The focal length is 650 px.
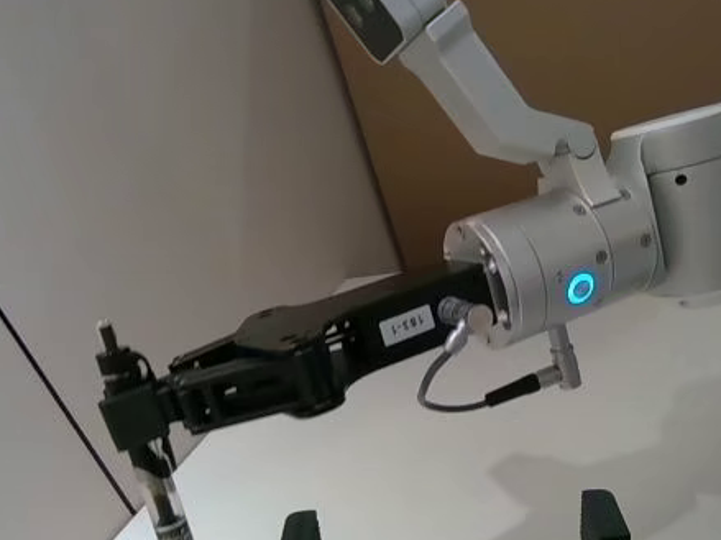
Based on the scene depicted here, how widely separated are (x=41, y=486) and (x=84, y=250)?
18.3 cm

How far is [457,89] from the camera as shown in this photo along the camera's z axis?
26.7cm

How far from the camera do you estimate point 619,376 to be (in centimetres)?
55.4

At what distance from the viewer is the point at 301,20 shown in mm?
864

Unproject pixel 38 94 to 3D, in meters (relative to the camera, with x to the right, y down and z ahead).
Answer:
(-0.244, -0.133, 0.526)

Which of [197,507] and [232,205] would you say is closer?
[197,507]

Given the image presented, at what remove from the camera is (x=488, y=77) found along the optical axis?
0.267m

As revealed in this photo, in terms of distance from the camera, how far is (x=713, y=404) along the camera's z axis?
1.617 feet

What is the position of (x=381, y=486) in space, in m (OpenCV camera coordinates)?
(0.017, 0.165, 0.484)

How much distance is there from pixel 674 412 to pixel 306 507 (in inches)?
11.81

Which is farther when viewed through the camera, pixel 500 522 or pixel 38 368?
pixel 38 368

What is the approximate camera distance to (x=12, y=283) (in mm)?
487

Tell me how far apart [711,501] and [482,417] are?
0.625 ft

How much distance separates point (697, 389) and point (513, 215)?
35.3 cm

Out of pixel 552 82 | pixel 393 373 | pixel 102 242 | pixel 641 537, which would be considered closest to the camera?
pixel 641 537

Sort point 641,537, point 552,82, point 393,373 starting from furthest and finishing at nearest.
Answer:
1. point 552,82
2. point 393,373
3. point 641,537

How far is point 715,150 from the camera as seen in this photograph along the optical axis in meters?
0.267

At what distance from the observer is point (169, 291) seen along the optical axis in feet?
2.016

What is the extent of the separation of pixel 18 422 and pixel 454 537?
1.038 feet

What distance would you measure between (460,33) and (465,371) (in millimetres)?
402

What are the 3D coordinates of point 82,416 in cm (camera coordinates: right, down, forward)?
(-21.5, 11.5, 52.0)

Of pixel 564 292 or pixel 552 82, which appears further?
pixel 552 82

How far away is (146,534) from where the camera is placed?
0.511 metres
